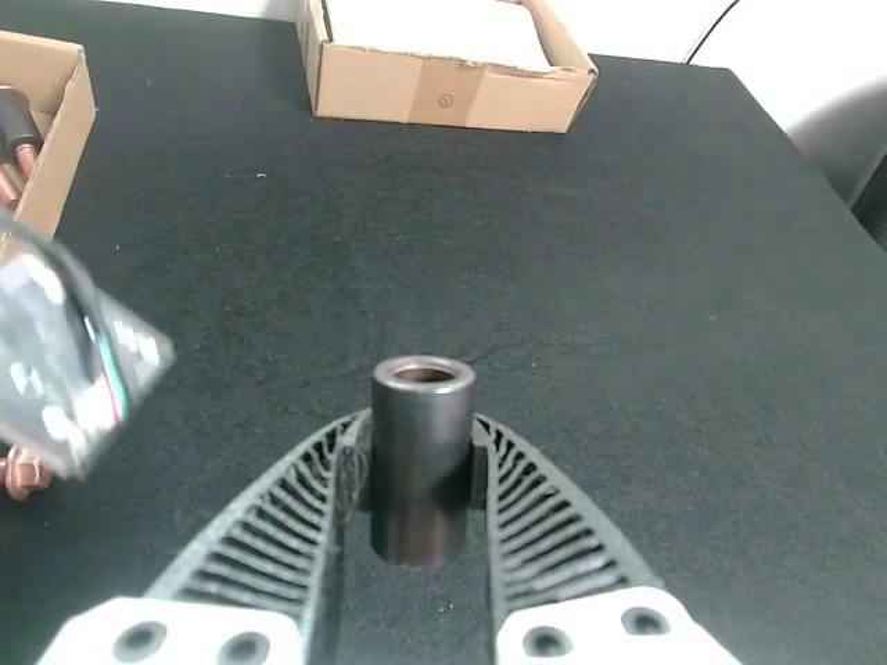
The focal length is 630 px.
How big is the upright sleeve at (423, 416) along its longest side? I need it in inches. About 1.6in
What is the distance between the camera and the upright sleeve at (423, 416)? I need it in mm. About 115mm
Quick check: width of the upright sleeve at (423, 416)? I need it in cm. About 1.9cm
